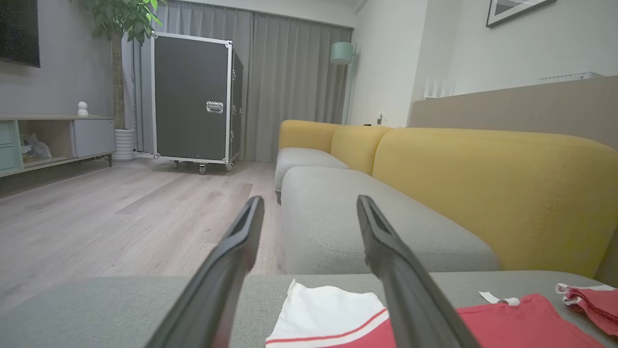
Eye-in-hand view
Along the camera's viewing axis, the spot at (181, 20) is 314 cm out.
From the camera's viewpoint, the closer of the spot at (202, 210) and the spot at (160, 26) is the spot at (202, 210).
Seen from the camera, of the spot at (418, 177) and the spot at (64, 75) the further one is the spot at (64, 75).
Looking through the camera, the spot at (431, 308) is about 6 cm away.
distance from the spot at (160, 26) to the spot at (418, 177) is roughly 368 cm
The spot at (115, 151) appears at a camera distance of 237 cm.
